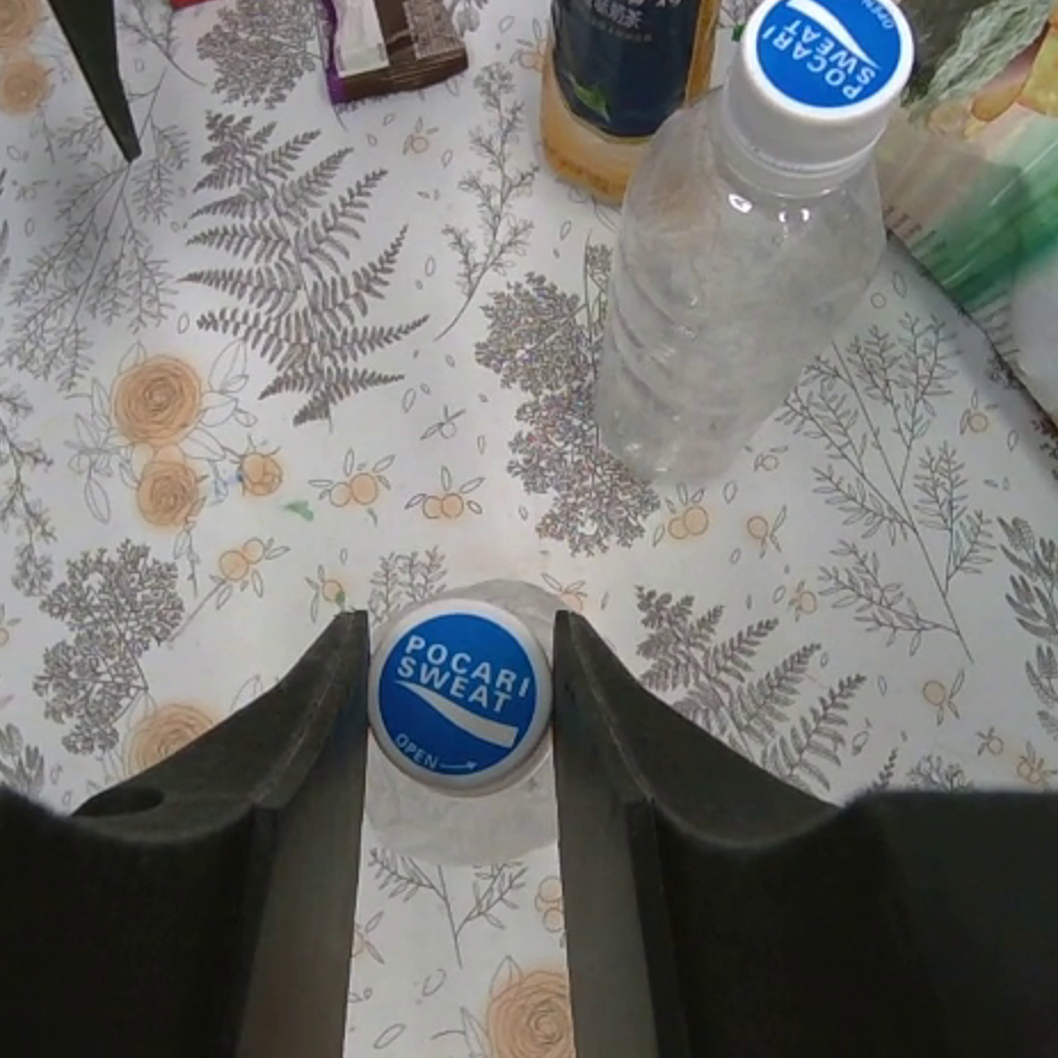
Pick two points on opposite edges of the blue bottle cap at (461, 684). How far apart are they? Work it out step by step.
Actual size ≈ 2.9 cm
Opposite edges: (461, 599), (461, 794)
Apparent size = 794 − 599 = 195 px
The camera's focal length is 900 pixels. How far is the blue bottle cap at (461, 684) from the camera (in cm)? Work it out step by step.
Depth = focal length × actual size ÷ apparent size = 900 × 2.9 ÷ 195 = 13.4 cm
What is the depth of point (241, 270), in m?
0.388
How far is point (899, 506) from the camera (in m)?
0.346
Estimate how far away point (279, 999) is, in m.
0.077
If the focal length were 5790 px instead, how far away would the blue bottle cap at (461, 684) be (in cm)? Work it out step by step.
Depth = focal length × actual size ÷ apparent size = 5790 × 2.9 ÷ 195 = 86.1 cm
